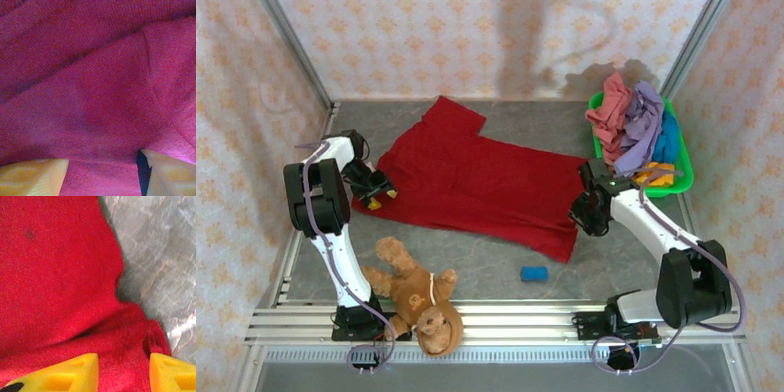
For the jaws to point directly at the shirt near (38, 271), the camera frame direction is up.
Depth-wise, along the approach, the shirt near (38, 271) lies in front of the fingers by 76 mm.
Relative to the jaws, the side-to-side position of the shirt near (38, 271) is 68 mm left.
